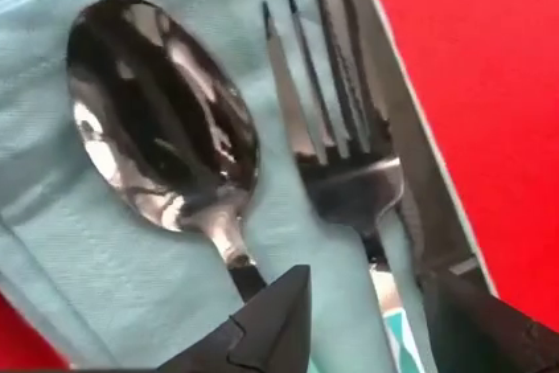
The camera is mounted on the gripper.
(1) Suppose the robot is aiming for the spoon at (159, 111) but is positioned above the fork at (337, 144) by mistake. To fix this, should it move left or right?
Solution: left
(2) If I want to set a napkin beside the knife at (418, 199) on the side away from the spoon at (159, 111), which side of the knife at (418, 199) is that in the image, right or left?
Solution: right
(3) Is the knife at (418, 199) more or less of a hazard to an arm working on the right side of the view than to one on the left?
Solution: more
